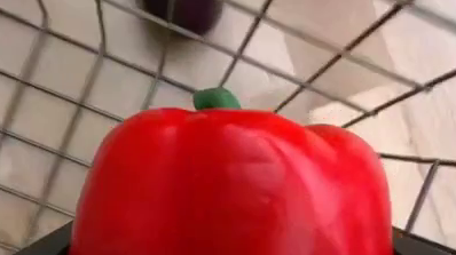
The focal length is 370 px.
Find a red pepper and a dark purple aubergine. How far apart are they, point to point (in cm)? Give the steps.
Red pepper: pixel (232, 254), depth ≈ 6.3 cm
Dark purple aubergine: pixel (198, 9), depth ≈ 14.6 cm
Gap in the image plane ≈ 7.8 cm
Depth gap = 14.6 − 6.3 = 8.3 cm
Total distance = √(gap in the image plane² + depth gap²) = √(7.8² + 8.3²) = 11.4 cm
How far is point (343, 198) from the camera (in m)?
0.067
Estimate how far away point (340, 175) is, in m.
0.069
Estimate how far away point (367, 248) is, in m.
0.069
